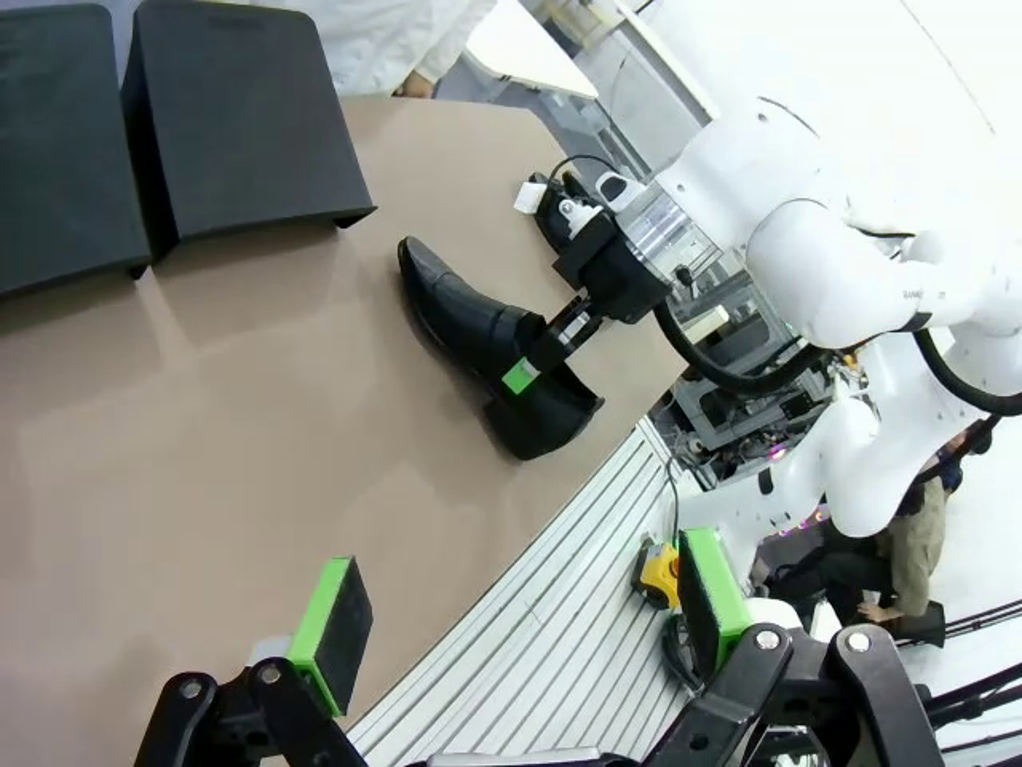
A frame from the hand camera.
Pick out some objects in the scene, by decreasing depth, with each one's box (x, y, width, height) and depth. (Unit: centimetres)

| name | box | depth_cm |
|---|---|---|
| black box | [121, 0, 254, 259] | 42.4 |
| black box | [0, 5, 150, 291] | 30.1 |

